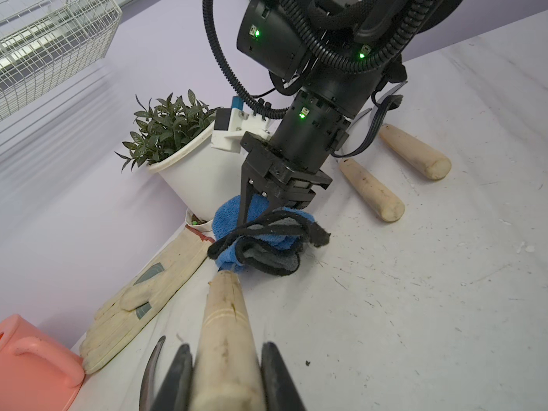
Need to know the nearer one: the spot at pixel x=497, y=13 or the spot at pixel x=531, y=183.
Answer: Measured from the camera, the closer of the spot at pixel x=497, y=13 and the spot at pixel x=531, y=183 is the spot at pixel x=531, y=183.
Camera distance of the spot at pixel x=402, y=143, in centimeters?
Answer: Along the camera's viewing axis, the spot at pixel x=402, y=143 is 34.3 cm out.
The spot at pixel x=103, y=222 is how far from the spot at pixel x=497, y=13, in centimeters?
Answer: The 3D distance between the spot at pixel x=497, y=13 and the spot at pixel x=103, y=222 comes to 76.3 cm.
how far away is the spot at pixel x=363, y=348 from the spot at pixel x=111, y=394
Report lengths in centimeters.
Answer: Measured in 3D, the distance from the spot at pixel x=111, y=394 to the spot at pixel x=363, y=348 is 29.6 cm.
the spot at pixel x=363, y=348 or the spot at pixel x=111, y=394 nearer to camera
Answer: Between the spot at pixel x=363, y=348 and the spot at pixel x=111, y=394, the lens is nearest to the spot at pixel x=363, y=348.
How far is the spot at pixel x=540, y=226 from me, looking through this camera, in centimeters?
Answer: In camera coordinates, the spot at pixel x=540, y=226 has a depth of 22.5 cm.
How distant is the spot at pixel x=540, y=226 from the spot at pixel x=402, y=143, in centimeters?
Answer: The spot at pixel x=402, y=143 and the spot at pixel x=540, y=226 are 15.0 cm apart.
